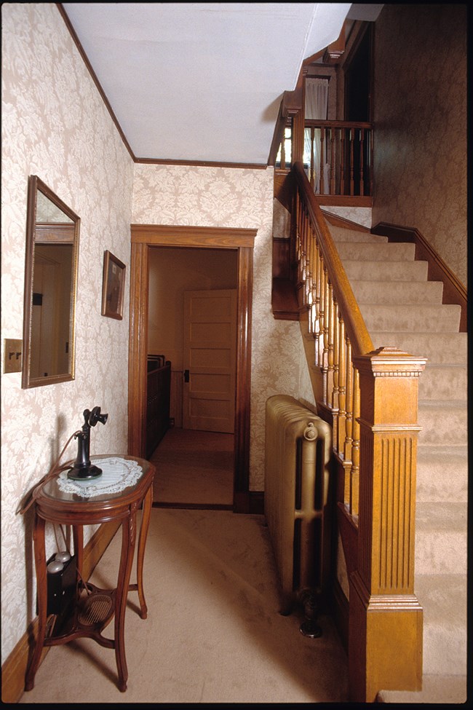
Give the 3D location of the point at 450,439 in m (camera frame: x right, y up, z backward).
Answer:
(1.27, -0.50, -2.20)

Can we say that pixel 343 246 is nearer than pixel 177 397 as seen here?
Yes

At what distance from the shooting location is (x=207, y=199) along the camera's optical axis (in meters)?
3.16

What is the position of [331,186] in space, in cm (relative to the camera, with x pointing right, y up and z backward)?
(116, 205, -450)

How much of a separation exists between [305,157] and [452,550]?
6637 mm

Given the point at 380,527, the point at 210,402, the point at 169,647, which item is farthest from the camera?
the point at 210,402

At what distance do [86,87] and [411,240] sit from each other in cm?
297

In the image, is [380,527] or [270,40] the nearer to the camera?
[380,527]

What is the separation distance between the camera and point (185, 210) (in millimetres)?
3162

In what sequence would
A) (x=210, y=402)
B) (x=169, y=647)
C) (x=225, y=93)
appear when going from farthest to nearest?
(x=210, y=402) > (x=225, y=93) > (x=169, y=647)

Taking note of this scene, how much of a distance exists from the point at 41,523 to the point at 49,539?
0.36 m

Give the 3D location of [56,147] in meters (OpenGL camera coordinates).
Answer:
(-0.81, 0.93, -1.66)

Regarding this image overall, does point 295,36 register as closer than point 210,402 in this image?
Yes

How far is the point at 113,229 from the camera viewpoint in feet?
8.63

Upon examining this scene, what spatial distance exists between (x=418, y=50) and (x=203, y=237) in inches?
109

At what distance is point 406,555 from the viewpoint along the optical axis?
137cm

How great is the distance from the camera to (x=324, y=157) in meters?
5.79

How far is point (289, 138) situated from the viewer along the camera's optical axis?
6695 millimetres

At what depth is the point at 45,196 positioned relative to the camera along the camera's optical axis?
60.6 inches

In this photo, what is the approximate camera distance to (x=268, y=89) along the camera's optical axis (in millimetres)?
2225

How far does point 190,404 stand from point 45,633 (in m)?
4.64

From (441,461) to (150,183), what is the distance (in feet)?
9.78

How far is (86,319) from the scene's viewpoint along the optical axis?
2137 millimetres
